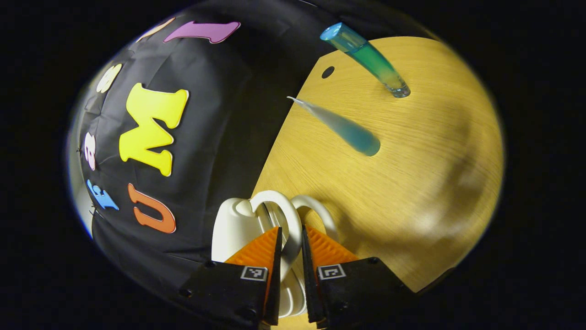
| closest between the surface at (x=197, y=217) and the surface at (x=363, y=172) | the surface at (x=363, y=172) |
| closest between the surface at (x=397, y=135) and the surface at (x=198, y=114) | the surface at (x=397, y=135) |
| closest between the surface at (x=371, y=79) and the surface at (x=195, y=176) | the surface at (x=371, y=79) |
